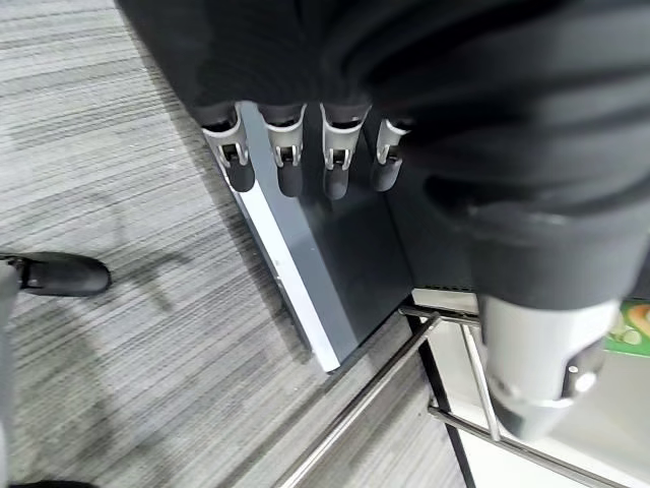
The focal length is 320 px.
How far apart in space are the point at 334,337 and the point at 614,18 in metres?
0.635

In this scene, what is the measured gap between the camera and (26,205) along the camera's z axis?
1.569ft

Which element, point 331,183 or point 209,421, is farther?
point 209,421

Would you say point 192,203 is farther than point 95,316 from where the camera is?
Yes

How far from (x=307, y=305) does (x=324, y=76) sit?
55.2 centimetres

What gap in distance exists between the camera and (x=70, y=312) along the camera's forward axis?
512mm

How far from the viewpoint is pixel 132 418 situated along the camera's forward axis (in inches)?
22.25

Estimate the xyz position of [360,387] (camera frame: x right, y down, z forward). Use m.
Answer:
(0.083, 0.359, 0.917)

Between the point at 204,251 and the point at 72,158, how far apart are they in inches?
9.89

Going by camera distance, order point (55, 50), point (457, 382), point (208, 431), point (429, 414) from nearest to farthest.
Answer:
point (55, 50), point (208, 431), point (457, 382), point (429, 414)

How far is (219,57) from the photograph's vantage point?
6.6 cm

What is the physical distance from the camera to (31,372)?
0.482 m

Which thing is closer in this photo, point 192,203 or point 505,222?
point 505,222

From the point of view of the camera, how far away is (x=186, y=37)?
0.062 meters

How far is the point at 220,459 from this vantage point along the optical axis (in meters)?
0.665

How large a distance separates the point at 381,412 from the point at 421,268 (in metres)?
0.500

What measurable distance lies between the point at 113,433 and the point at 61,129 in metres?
0.508

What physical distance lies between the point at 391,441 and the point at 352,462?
0.542 feet

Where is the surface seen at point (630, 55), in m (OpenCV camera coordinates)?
(0.033, -0.023, 0.034)

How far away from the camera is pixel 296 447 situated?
0.780 m

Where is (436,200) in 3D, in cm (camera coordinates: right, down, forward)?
(1.9, -1.2, 5.9)

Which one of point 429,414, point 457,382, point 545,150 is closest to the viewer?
point 545,150

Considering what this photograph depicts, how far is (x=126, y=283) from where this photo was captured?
0.558 meters
